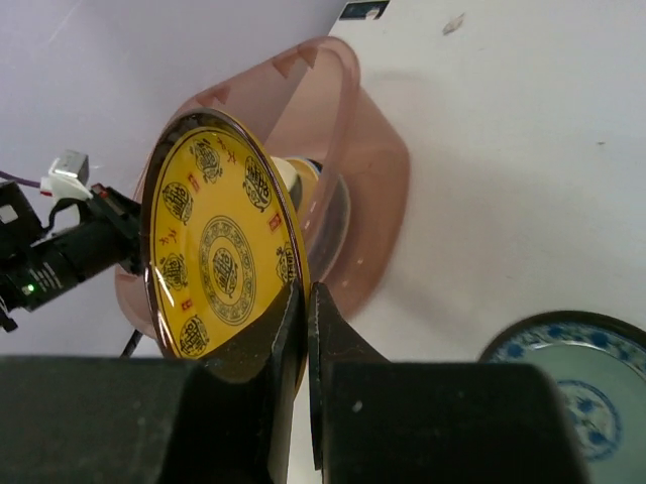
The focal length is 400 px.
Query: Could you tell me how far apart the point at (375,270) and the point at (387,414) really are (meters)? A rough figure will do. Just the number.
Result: 0.42
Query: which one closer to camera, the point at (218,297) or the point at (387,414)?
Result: point at (387,414)
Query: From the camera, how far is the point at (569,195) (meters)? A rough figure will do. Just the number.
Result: 0.34
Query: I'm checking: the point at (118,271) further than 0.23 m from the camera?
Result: yes
